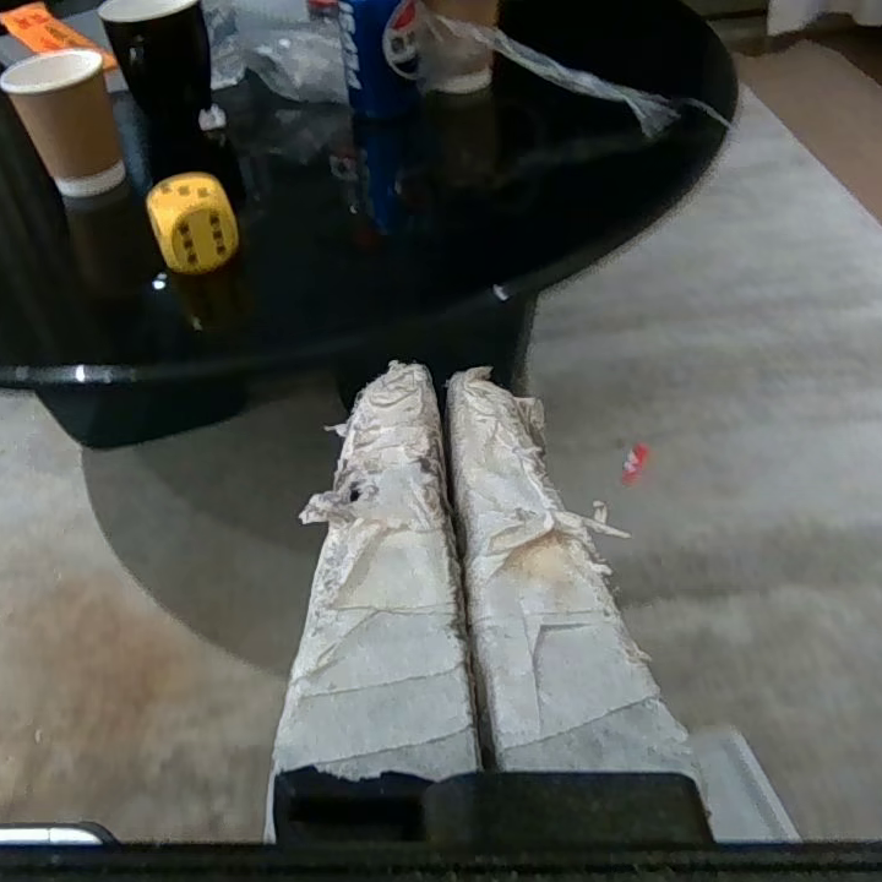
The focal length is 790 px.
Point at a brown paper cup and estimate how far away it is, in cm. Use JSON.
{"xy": [54, 83], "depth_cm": 59.5}
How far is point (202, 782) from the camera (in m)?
0.74
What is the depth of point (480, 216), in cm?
56.8
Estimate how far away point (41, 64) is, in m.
0.64
